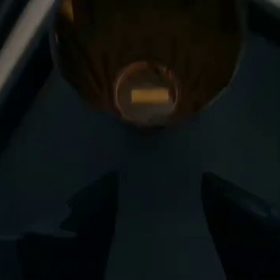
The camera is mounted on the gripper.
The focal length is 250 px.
What distance along the pointing axis separates the jaws from the cup at (144, 70)?
1) 7.6cm
2) 10.7cm
3) 5.4cm
2
For the fingers to point straight at the cup at (144, 70), how much horizontal and vertical travel is needed?
1) 0.9cm to the left; 4.1cm up
2) 0.9cm to the left; 4.1cm down
1
